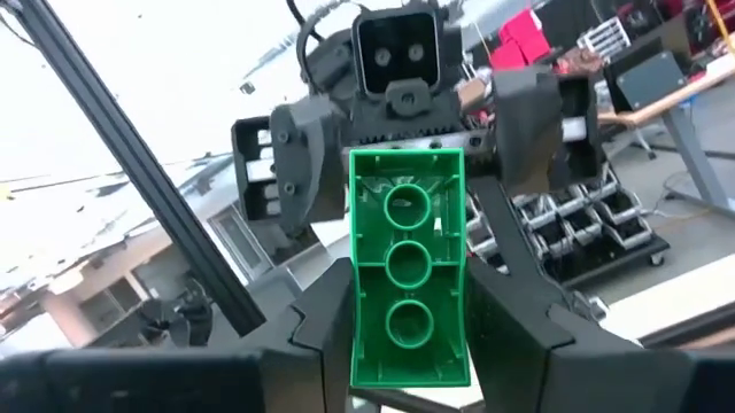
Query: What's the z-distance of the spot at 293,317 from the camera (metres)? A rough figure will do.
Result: 0.07 m
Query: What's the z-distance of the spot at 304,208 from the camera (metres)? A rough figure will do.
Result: 0.18 m
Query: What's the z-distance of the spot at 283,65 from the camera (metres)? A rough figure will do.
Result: 4.32 m
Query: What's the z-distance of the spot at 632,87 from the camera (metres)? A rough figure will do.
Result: 1.77 m
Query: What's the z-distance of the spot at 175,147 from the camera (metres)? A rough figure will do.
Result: 4.28 m
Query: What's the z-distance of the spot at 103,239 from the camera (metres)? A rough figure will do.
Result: 4.03 m
